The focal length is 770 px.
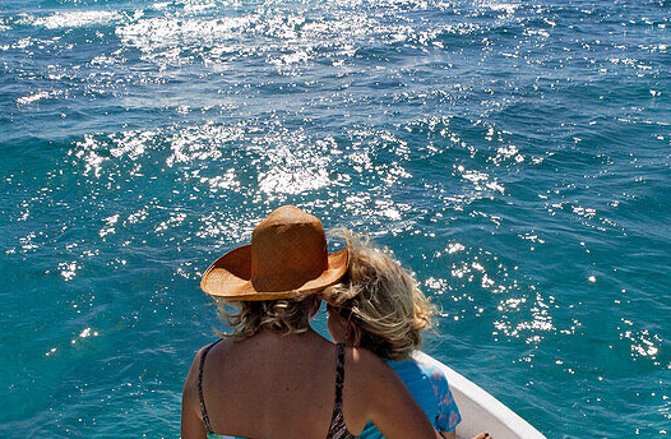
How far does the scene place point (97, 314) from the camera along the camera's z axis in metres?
8.02

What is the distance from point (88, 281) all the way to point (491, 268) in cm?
458

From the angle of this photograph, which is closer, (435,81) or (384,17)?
(435,81)

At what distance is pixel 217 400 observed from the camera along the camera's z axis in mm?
2613

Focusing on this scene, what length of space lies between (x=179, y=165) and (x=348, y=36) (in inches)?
418

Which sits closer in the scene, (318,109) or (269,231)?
(269,231)

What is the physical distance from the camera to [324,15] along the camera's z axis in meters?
24.0

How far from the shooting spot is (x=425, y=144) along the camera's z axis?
12.5 metres

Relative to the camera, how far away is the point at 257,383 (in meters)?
2.55

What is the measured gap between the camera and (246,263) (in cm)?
280

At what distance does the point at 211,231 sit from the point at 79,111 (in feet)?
18.8

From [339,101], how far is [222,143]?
10.5 ft

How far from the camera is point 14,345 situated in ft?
24.8

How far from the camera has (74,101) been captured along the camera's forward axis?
48.1 feet

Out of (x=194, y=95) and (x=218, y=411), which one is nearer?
(x=218, y=411)

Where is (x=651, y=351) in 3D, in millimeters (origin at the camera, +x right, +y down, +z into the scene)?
(3014, 1255, 7535)

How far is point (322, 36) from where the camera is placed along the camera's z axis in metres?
21.0

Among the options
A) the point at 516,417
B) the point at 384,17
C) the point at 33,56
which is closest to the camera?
the point at 516,417

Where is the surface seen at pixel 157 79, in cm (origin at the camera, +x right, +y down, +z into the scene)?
(-388, -305, 1649)

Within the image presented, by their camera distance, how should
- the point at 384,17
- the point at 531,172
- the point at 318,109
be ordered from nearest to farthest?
the point at 531,172 < the point at 318,109 < the point at 384,17

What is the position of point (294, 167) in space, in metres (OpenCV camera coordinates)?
(-0.63, -0.78, 11.49)

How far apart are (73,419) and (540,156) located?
8.17 meters

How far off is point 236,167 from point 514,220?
4.15 m
